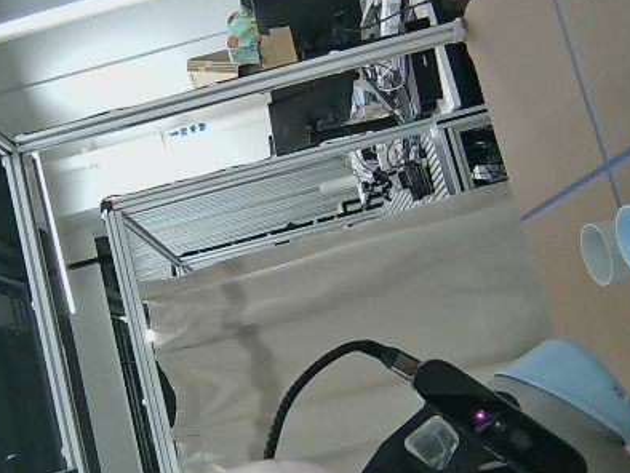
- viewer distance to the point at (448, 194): 210 cm
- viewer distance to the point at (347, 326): 197 cm
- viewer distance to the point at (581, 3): 100 cm
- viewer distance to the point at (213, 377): 195 cm
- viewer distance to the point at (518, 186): 139 cm
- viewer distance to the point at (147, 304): 198 cm
